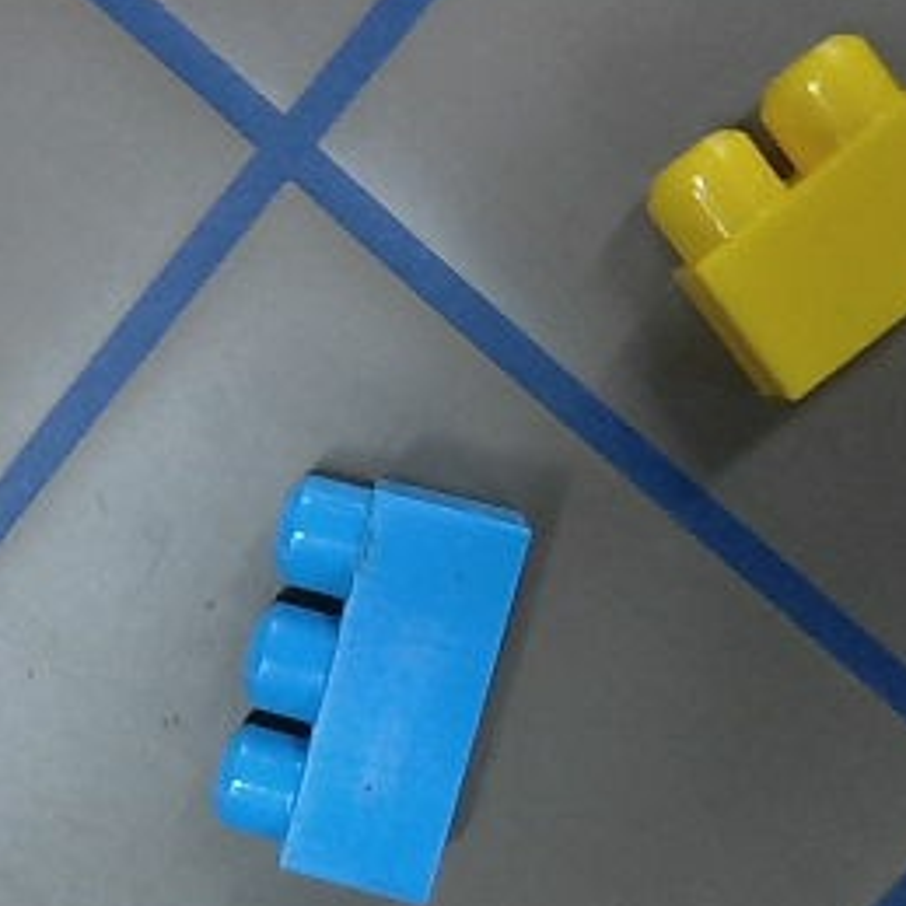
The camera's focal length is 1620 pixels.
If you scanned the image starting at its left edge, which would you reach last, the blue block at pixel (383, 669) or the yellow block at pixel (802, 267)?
the yellow block
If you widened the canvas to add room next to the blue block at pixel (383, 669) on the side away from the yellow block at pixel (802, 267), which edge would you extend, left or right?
left
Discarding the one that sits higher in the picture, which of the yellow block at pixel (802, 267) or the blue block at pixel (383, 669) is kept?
the blue block
